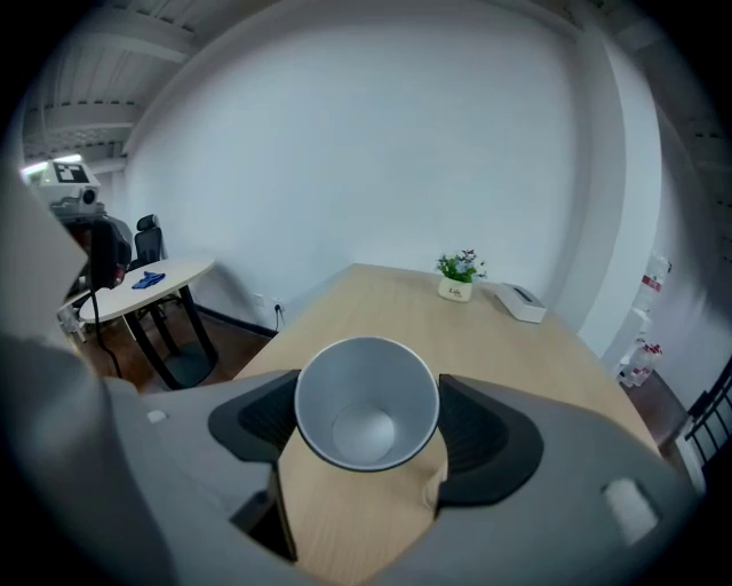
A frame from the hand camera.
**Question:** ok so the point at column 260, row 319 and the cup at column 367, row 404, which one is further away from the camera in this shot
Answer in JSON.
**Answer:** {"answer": "point at column 260, row 319"}

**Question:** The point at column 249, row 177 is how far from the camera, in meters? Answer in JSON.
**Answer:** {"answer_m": 0.844}

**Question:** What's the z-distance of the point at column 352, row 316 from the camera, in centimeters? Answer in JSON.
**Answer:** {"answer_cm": 49.1}

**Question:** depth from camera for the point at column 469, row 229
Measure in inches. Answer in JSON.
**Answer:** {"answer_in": 29.5}

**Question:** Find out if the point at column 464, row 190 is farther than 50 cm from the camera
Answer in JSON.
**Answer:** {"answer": true}

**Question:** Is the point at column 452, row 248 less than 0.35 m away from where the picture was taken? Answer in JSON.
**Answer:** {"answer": false}

